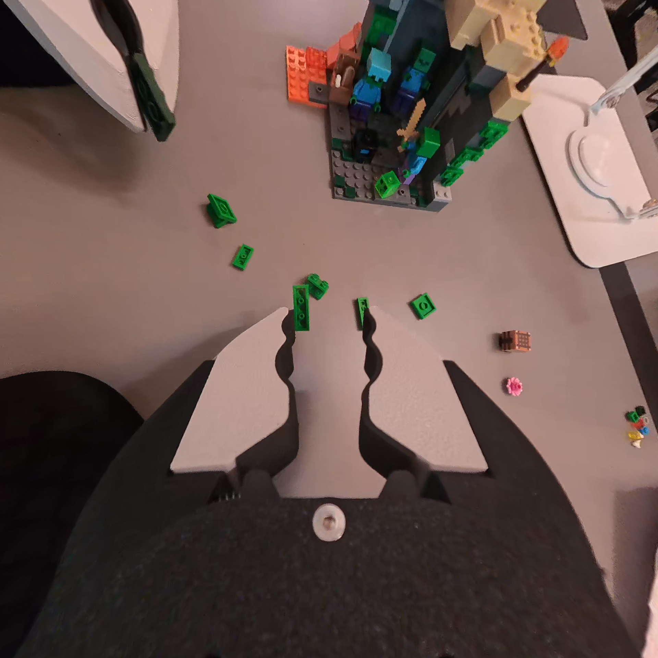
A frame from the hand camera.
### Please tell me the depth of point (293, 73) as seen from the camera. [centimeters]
21.7

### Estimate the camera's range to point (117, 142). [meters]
0.176

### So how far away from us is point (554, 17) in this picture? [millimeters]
347

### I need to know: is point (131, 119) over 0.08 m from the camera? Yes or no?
yes

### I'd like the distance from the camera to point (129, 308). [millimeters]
163

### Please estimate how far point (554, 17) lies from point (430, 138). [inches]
14.6

